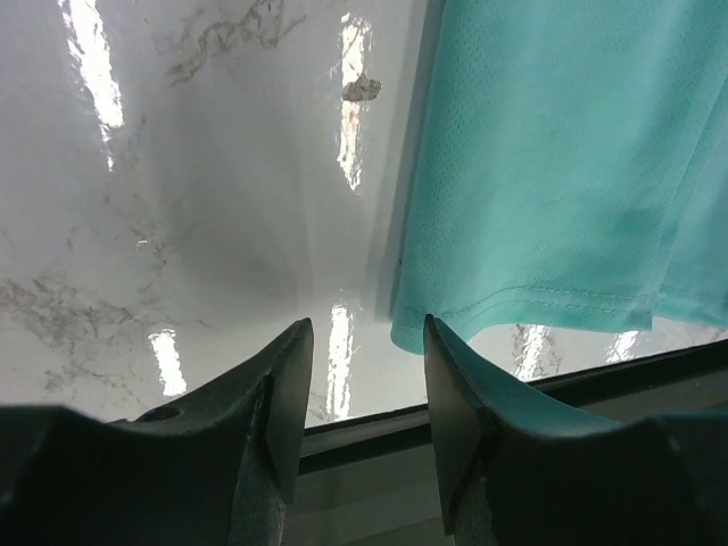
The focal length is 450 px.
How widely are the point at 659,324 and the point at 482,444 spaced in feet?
0.716

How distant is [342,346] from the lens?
17.4 centimetres

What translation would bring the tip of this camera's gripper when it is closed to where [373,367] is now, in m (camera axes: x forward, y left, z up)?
(0.037, -0.003, -0.020)

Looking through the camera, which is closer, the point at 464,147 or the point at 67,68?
the point at 67,68

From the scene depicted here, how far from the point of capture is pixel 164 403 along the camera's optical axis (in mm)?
161

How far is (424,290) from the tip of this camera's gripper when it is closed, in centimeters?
2.6

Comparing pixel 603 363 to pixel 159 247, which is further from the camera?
pixel 603 363

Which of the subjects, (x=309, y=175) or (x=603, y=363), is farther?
(x=603, y=363)

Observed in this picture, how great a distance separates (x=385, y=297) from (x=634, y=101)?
0.113 meters

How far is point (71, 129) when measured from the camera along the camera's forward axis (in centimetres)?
10.7

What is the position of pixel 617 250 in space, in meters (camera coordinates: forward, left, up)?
(0.178, -0.099, 0.010)

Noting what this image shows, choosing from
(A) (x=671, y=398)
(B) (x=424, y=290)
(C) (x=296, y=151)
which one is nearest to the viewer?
(C) (x=296, y=151)

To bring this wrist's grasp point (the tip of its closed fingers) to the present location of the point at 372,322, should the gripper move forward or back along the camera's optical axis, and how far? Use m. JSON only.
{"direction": "forward", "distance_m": 0.023}

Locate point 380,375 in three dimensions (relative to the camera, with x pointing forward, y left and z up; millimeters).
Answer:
(190, -4, -43)

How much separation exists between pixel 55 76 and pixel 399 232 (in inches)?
4.06

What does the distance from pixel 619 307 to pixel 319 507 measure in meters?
0.169

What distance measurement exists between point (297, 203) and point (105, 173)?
0.170 ft

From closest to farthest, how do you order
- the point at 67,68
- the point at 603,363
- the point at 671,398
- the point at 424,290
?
1. the point at 67,68
2. the point at 424,290
3. the point at 603,363
4. the point at 671,398

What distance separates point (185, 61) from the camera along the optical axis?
10.8cm

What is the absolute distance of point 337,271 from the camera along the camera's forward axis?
15.5 cm

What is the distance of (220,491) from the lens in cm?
6.1

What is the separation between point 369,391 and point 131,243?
0.112m

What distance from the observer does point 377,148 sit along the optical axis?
0.445 ft

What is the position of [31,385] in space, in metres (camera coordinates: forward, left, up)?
(0.140, 0.108, -0.035)

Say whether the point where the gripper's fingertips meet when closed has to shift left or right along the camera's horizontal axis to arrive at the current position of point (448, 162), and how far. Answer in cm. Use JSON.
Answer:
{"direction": "right", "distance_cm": 2.6}

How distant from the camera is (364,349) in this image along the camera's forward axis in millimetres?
179

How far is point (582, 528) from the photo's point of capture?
46 mm
